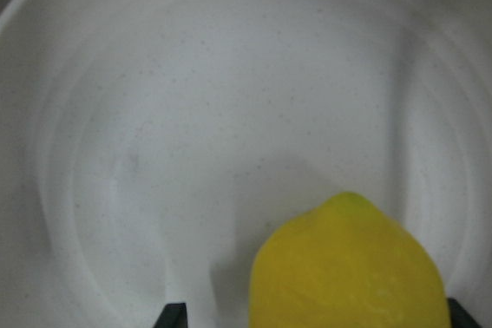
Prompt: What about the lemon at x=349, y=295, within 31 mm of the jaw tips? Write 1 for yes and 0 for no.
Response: 0

